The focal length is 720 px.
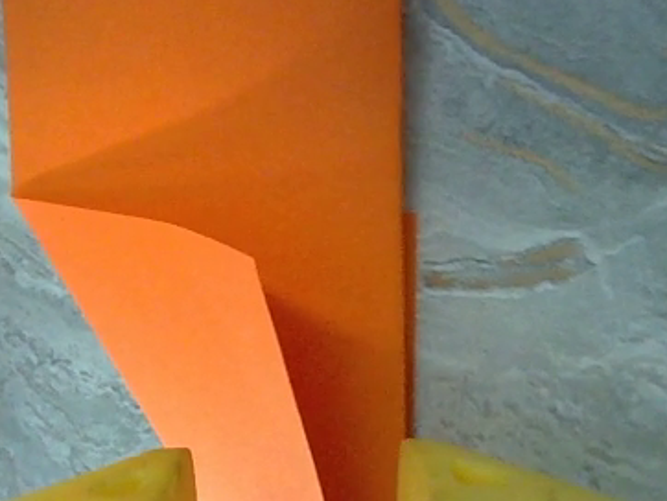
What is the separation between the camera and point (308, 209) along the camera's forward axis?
11.9 cm

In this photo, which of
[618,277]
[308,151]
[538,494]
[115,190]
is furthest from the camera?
[115,190]

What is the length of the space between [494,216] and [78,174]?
88mm

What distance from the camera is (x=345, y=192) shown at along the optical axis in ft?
0.38

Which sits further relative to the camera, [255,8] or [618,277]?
[255,8]

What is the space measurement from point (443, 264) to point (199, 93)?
0.178 ft

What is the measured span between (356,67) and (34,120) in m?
0.08

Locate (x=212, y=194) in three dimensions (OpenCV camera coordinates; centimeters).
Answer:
(-2.2, -1.0, 12.9)

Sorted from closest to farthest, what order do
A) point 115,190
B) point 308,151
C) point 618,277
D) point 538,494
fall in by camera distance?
point 538,494 → point 618,277 → point 308,151 → point 115,190

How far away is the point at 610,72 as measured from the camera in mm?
96

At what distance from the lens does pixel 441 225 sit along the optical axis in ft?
0.36

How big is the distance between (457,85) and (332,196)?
0.087 feet

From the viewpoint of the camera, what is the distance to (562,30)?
98 mm

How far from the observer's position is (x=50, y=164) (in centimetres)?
15.1

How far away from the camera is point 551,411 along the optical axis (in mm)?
104

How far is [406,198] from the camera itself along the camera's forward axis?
112 millimetres

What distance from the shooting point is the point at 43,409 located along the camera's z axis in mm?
161

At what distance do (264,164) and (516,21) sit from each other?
4.7 cm

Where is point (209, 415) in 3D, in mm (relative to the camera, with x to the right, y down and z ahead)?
(-23, 30, 134)

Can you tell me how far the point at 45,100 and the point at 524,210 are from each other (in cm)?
10.4

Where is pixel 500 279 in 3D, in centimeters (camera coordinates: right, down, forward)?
(2.4, 0.4, 10.6)

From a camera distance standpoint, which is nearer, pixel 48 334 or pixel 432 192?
pixel 432 192

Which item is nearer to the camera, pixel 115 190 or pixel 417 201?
pixel 417 201
